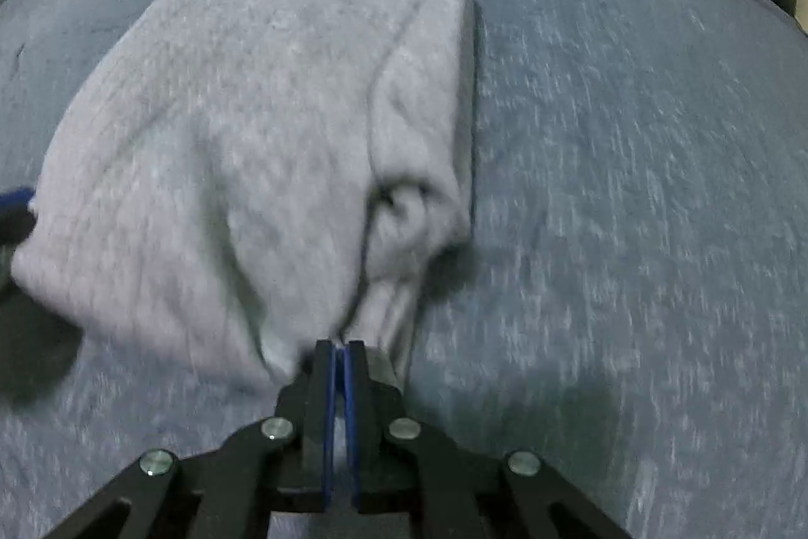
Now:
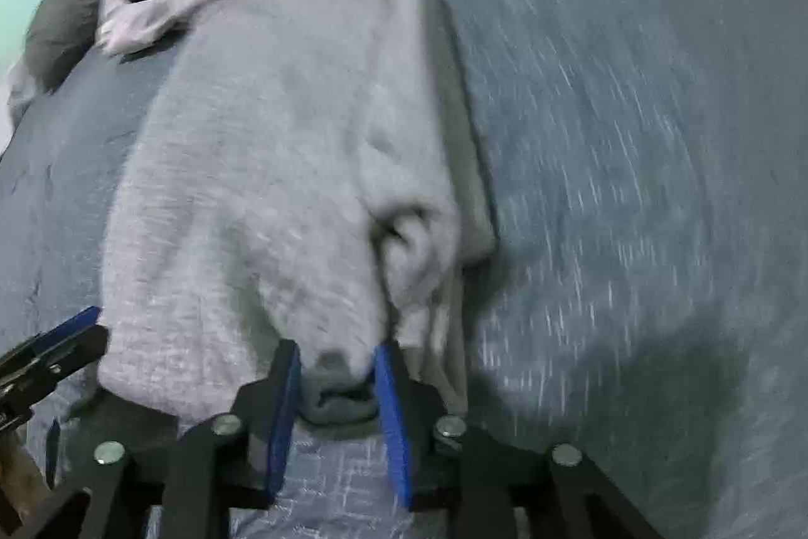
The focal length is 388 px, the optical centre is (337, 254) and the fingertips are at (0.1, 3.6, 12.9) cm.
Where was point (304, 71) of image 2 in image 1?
[327, 14]
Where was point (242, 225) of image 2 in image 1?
[216, 140]
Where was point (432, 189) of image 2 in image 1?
[441, 169]
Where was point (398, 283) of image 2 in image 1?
[379, 253]
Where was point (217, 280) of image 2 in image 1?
[179, 197]
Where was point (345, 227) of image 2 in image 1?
[338, 178]
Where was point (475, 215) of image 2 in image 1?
[463, 206]
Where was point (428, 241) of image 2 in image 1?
[423, 220]
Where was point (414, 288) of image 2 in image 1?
[393, 263]
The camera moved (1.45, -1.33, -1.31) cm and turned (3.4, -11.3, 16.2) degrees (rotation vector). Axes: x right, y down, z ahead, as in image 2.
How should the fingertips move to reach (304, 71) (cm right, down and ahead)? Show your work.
Same point in image 1: (327, 14)
Lens distortion: too large to triangulate
Depth by eye ~ 21.7 cm
Right of the camera ~ -2.0 cm
Down from the camera ~ -11.1 cm
From the fingertips = (right, down, depth) - fingertips = (-2.0, -11.1, 21.7) - (0.1, 3.6, 12.9) = (-2.1, -14.7, 8.8) cm
Between the fingers? no
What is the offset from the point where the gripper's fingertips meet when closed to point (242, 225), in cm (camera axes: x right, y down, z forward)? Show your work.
Same point in image 1: (216, 140)
Lens distortion: too large to triangulate
Depth by eye ~ 18.7 cm
Right of the camera = (x - centre x) * depth / focal length = (242 - 337) * 18.7 / 388 = -4.6 cm
Down from the camera = (y - centre y) * depth / focal length = (225 - 254) * 18.7 / 388 = -1.4 cm
From the fingertips = (right, down, depth) - fingertips = (-4.6, -1.4, 18.7) - (0.1, 3.6, 12.9) = (-4.7, -5.0, 5.8) cm
Between the fingers? no
